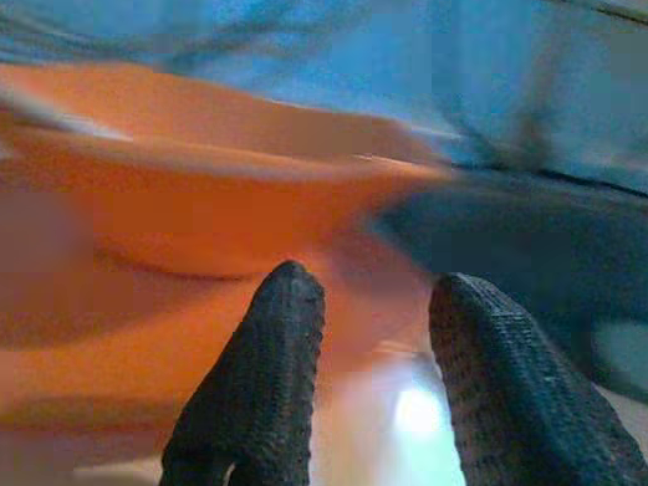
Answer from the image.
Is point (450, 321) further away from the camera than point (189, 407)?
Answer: Yes.
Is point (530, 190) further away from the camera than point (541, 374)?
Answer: Yes.
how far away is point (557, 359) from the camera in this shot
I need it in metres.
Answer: 0.068
